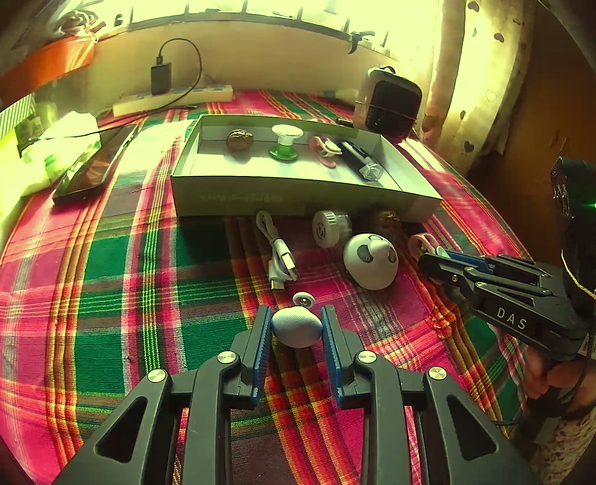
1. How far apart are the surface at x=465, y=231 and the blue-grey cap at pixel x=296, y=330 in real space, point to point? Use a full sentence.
The 3D distance between the surface at x=465, y=231 and the blue-grey cap at pixel x=296, y=330 comes to 264 mm.
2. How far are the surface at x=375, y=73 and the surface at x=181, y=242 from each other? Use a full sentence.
From the surface at x=375, y=73 to the surface at x=181, y=242 it is 381 mm.
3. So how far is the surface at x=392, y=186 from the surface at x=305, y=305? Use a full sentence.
The straight-line distance between the surface at x=392, y=186 and the surface at x=305, y=305 is 197 mm.
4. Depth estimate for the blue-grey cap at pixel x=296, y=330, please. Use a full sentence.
Looking through the camera, the blue-grey cap at pixel x=296, y=330 is about 103 mm away.
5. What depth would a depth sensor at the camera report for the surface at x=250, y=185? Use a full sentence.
The camera is separated from the surface at x=250, y=185 by 154 mm.
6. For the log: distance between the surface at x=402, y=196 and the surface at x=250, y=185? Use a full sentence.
The surface at x=402, y=196 and the surface at x=250, y=185 are 127 mm apart.
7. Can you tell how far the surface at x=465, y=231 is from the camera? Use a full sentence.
Seen from the camera, the surface at x=465, y=231 lies at a depth of 245 mm.
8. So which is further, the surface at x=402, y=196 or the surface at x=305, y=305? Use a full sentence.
For the surface at x=402, y=196 versus the surface at x=305, y=305, the deeper object is the surface at x=402, y=196.
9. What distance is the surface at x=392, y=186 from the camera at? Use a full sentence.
As far as I can tell, the surface at x=392, y=186 is 259 mm from the camera.
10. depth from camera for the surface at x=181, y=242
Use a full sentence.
The range from the camera to the surface at x=181, y=242 is 150 mm.
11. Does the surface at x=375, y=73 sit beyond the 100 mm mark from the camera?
Yep.
